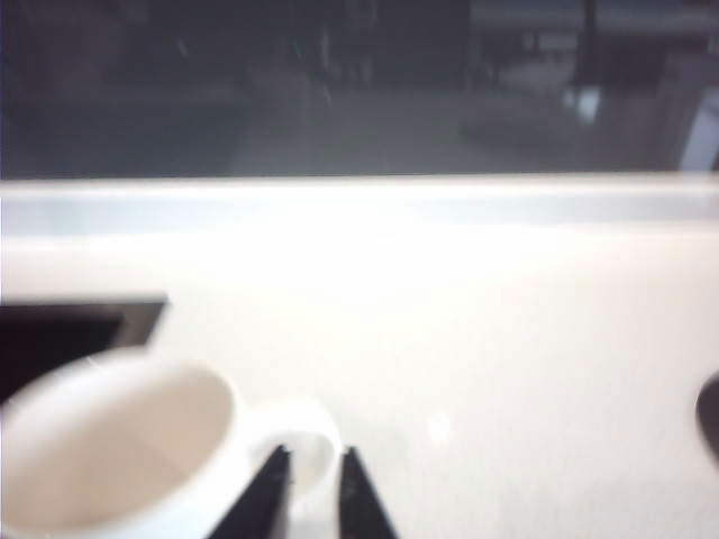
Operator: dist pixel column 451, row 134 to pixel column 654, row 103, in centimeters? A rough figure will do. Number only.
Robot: 20
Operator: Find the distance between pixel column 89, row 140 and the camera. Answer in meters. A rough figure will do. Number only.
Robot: 0.47
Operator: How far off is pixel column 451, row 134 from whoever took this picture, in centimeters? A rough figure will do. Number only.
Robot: 49
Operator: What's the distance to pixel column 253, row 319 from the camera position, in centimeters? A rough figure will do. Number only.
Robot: 41
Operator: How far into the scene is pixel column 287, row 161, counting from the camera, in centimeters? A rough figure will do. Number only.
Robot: 49
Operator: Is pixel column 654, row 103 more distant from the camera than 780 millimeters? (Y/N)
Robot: N
